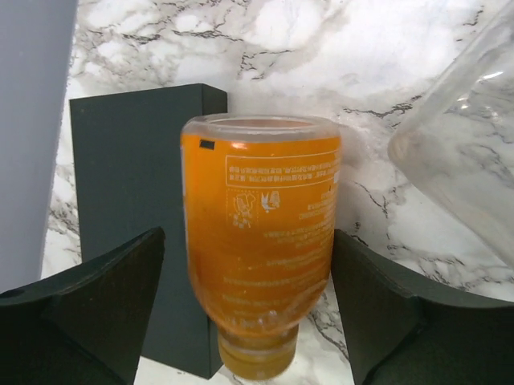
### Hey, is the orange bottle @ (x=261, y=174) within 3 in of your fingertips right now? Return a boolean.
true

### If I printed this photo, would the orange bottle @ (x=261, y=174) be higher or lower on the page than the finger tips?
higher

